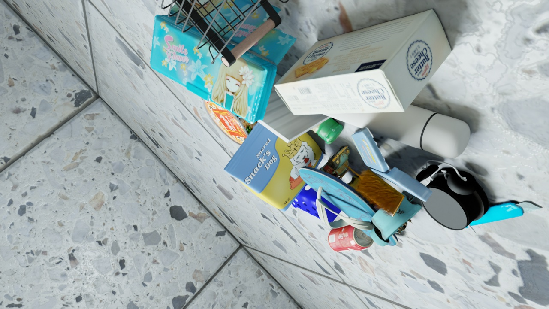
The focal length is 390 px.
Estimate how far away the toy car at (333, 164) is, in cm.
77.8
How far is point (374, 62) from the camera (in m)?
0.465
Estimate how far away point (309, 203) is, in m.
0.872
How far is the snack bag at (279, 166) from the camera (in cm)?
77.0
